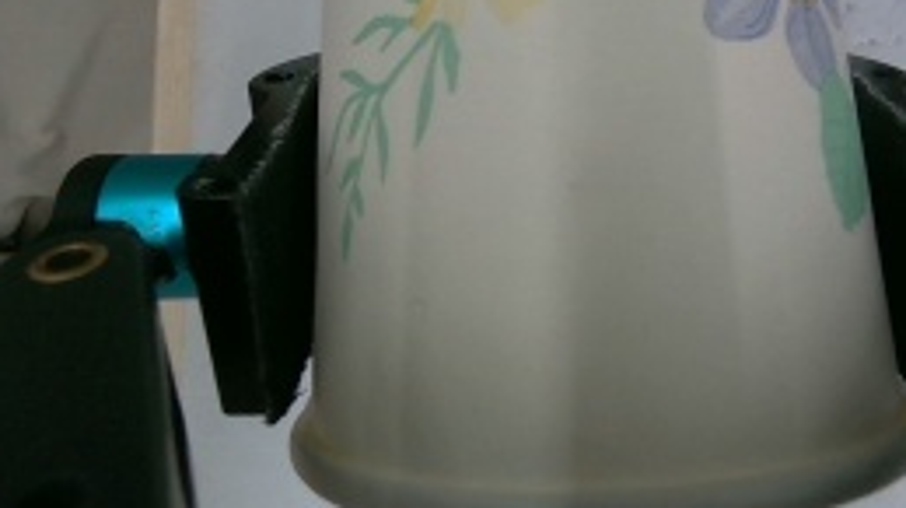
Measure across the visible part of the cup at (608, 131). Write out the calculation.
Physical size ≈ 5.6 cm
Edges: (320, 131), (858, 131)
Size in the image = 858 − 320 = 538 px
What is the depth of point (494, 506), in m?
0.06
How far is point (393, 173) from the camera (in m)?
0.07
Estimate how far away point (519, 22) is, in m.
0.07
